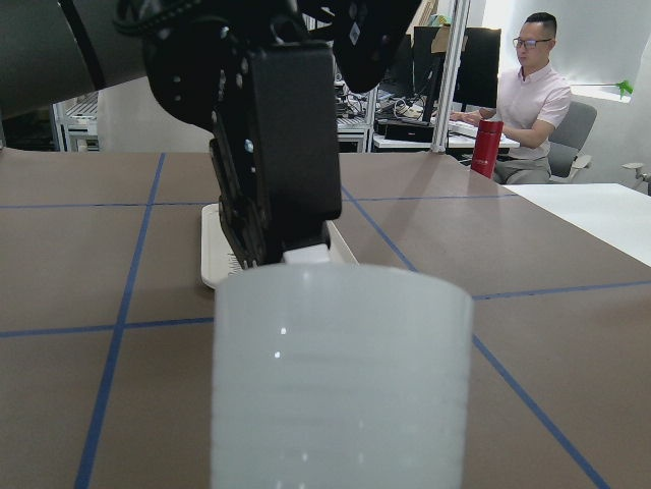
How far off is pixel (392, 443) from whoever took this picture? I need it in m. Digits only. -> 0.137
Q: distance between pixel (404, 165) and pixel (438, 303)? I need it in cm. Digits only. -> 115.2
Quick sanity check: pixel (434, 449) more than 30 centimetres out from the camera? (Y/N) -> N.
